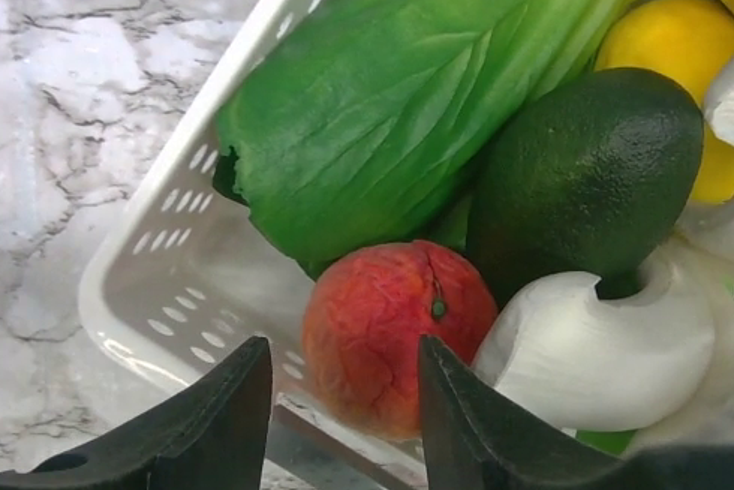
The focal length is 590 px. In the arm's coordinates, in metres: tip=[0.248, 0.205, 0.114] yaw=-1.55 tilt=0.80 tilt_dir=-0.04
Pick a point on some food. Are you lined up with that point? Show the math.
Food: at (387, 294)
Going straight down, the gripper lands at: (340, 338)
Gap right in the image ≈ 0.014 m
Gap up in the image ≈ 0.013 m
Image right, in the arm's axes = (cos(yaw), sin(yaw)) = (cos(-1.55), sin(-1.55)) = (0.021, -1.000)
Image up, in the arm's axes = (-sin(yaw), cos(yaw)) = (1.000, 0.021)
Move = gap right · image right + gap up · image up = 0.014 · (0.021, -1.000) + 0.013 · (1.000, 0.021) = (0.013, -0.014) m
Goal = tip + move = (0.248, 0.205) + (0.013, -0.014) = (0.261, 0.191) m
Length of the move = √(0.013² + (-0.014)²) = 0.019 m
Lined up (within 0.02 m)? 0.019 < 0.02, so yes
